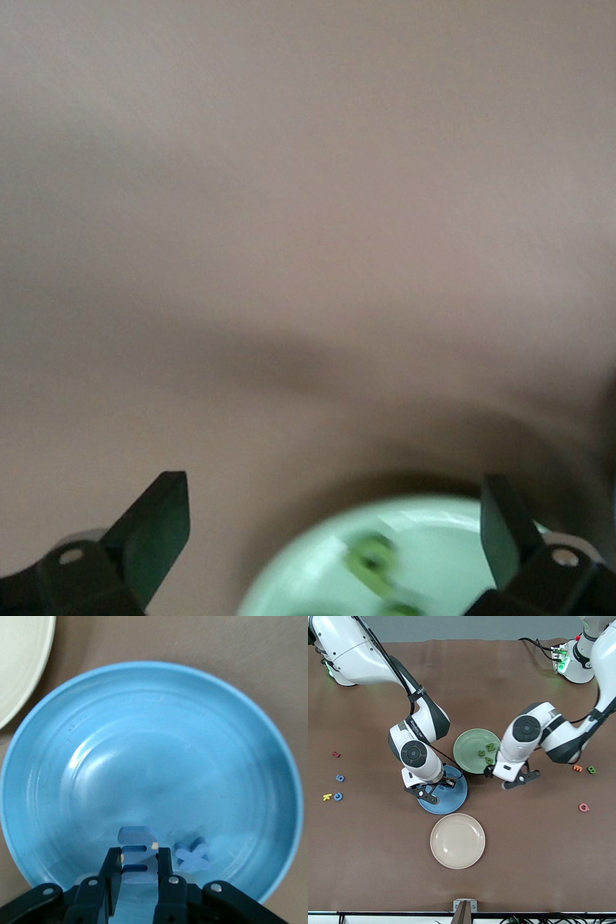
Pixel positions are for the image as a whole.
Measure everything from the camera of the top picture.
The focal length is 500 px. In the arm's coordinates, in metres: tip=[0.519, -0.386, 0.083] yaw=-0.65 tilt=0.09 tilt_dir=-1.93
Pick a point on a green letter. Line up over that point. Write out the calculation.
Green letter: at (374, 559)
Spot straight below the gripper: (341, 404)
Gap right in the picture ~ 0.015 m
Gap up in the picture ~ -0.084 m
Picture right, in the arm's axes = (cos(yaw), sin(yaw)) = (cos(-0.65), sin(-0.65)) = (0.796, -0.605)
Picture up, in the arm's axes = (-sin(yaw), cos(yaw)) = (0.605, 0.796)
Move = gap right * picture right + gap up * picture up = 0.015 * (0.796, -0.605) + (-0.084) * (0.605, 0.796) = (-0.039, -0.076) m
Target = tip + move = (0.519, -0.386) + (-0.039, -0.076) = (0.480, -0.462) m
Distance to move = sqrt((-0.039)**2 + (-0.076)**2) = 0.085 m
Already lined up (within 0.02 m)? 0.085 >= 0.02, so no
